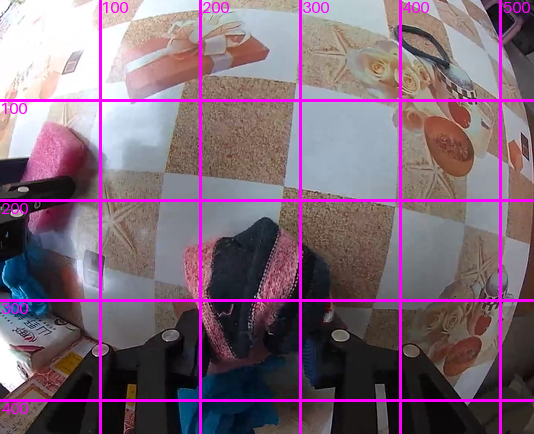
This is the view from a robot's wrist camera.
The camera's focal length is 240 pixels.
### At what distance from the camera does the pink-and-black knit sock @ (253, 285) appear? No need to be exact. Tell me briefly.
It's about 8 centimeters away.

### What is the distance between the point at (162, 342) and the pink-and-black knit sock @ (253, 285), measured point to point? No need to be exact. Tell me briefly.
About 4 centimeters apart.

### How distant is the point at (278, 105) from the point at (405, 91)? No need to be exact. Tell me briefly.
It comes to 9 centimeters.

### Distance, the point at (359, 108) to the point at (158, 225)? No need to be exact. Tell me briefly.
It comes to 13 centimeters.

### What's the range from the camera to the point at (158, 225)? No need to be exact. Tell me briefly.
Around 12 centimeters.

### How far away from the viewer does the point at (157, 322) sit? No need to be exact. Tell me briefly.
It's 13 centimeters away.

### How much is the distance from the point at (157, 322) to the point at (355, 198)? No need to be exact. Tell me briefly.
approx 14 centimeters

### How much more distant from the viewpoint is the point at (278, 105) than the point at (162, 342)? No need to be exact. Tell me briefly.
The gap is 5 centimeters.

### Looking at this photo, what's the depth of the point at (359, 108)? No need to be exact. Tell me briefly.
Maybe 12 centimeters.

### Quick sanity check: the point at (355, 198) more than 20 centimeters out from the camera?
No

